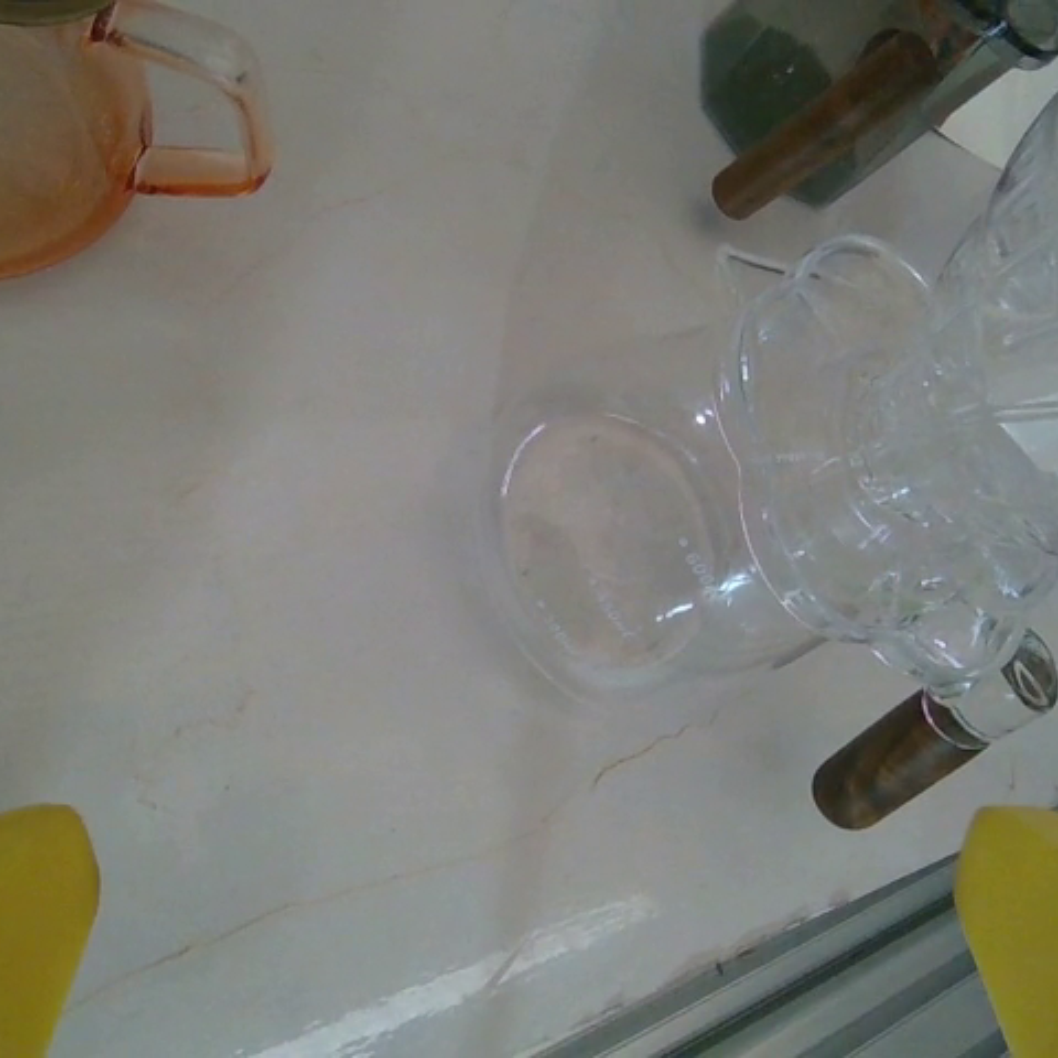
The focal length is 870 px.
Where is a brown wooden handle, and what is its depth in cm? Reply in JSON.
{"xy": [895, 71], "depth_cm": 25.6}
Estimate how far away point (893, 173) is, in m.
0.396
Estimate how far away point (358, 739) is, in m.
0.231
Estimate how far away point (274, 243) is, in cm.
25.3
